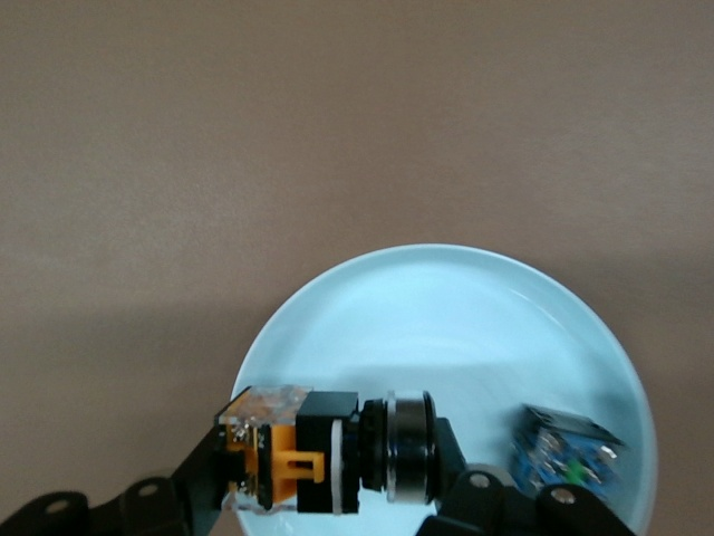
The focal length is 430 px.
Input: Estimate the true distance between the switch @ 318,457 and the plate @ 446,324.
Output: ~9.7 cm.
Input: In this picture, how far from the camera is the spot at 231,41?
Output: ~20.8 cm.
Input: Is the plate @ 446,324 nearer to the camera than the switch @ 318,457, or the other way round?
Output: The switch.
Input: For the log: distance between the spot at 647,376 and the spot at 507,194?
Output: ~10.5 cm.
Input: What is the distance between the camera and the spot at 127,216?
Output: ~21.7 cm.
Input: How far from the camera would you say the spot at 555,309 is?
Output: ~19.0 cm.
